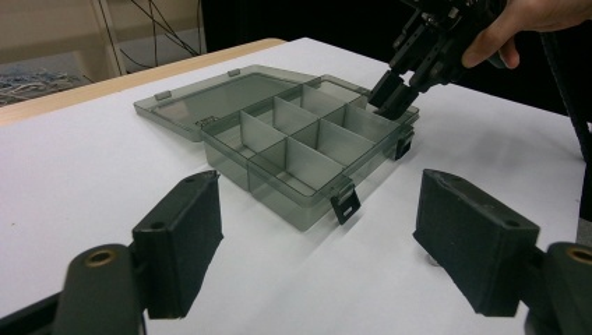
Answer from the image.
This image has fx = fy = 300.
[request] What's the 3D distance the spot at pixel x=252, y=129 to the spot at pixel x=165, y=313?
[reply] Around 24.5 cm, point to point.
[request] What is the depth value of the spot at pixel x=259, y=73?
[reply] Looks like 51.7 cm.
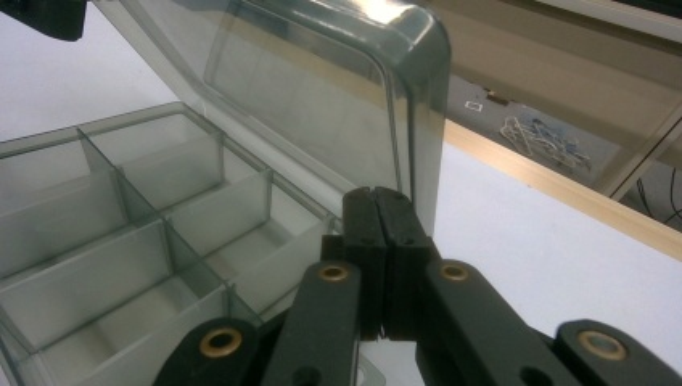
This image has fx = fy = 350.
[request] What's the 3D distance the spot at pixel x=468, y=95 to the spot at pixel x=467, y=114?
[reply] Around 28.1 cm, point to point.
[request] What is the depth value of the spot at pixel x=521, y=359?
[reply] Looks like 5.0 cm.
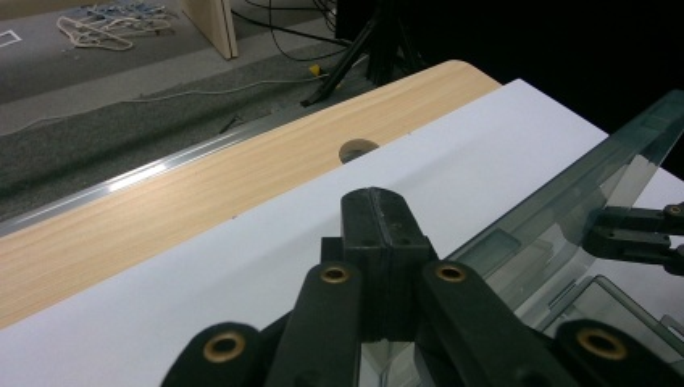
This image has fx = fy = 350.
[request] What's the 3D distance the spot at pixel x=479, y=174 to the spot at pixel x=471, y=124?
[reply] Around 7.3 cm, point to point.
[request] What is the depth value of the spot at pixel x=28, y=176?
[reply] Looks like 112.7 cm.
